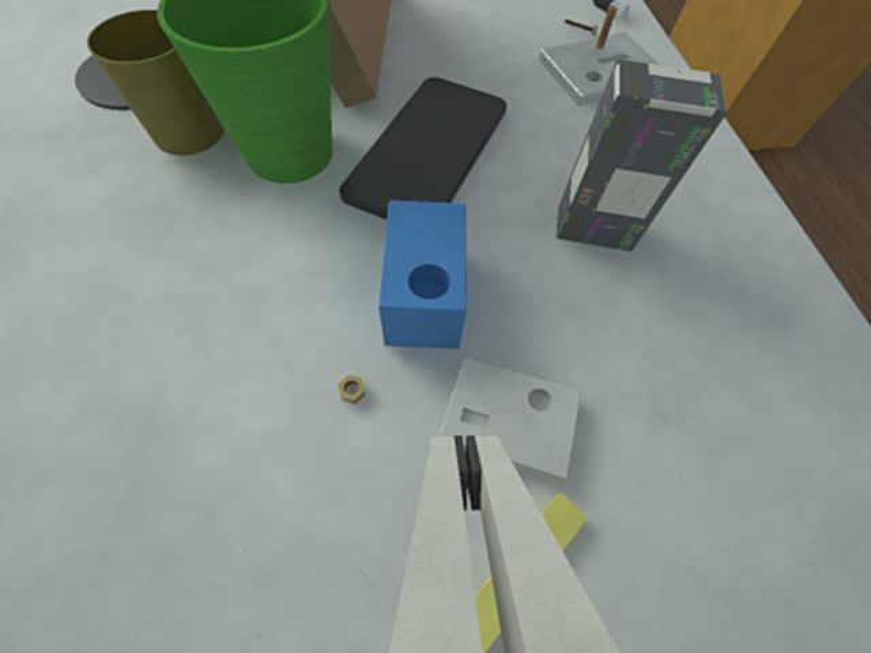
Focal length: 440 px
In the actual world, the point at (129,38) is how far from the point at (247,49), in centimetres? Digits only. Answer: 14.0
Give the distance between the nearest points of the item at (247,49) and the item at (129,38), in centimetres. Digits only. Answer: 1.1
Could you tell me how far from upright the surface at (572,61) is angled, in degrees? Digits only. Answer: 90
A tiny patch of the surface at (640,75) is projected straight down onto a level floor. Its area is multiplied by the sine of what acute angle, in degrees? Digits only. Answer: 90
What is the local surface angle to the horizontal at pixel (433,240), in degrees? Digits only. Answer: 0
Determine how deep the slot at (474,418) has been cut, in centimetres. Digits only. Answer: 0.4
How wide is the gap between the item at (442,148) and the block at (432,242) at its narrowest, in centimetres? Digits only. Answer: 1.3
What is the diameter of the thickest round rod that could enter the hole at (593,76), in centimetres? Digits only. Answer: 1.4
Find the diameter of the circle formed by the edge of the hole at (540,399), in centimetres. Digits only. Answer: 1.3
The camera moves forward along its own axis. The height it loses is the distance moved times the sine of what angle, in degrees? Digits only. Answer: 62
